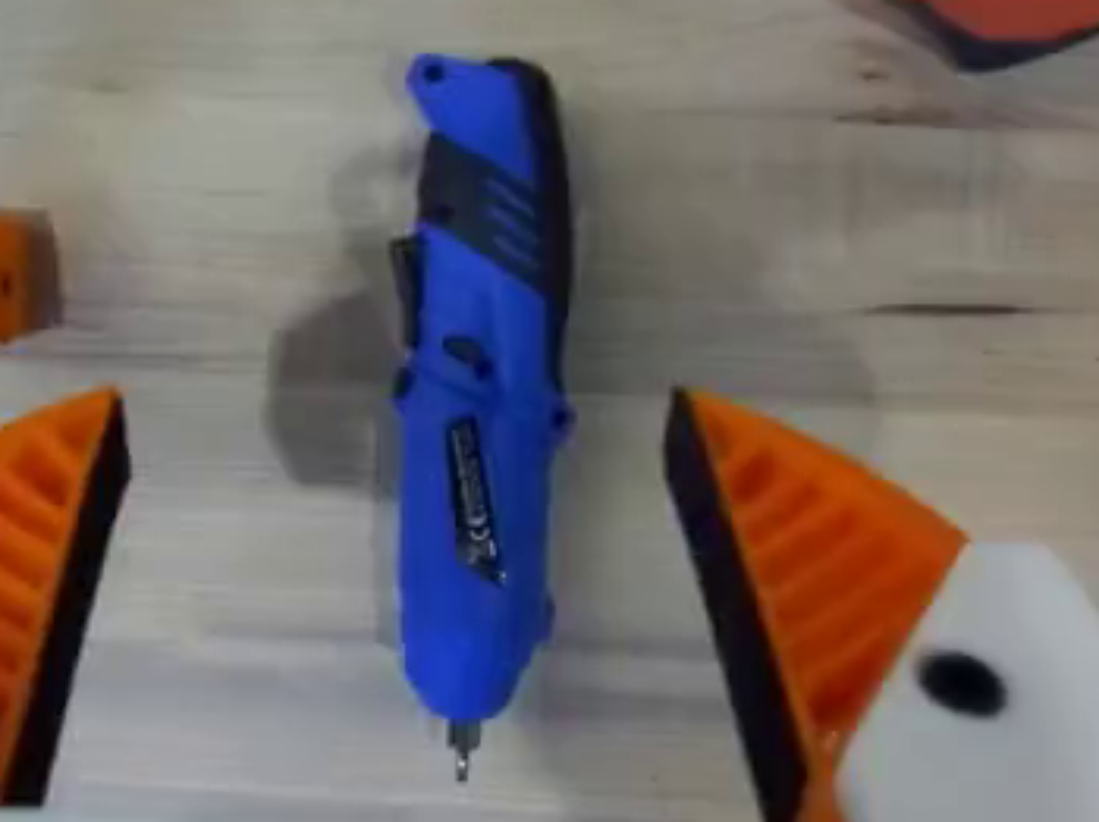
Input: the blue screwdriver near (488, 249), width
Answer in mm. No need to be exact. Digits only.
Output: 52
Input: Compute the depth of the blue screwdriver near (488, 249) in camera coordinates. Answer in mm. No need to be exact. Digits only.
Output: 337
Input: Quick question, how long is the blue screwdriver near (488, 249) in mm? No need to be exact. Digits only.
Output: 199
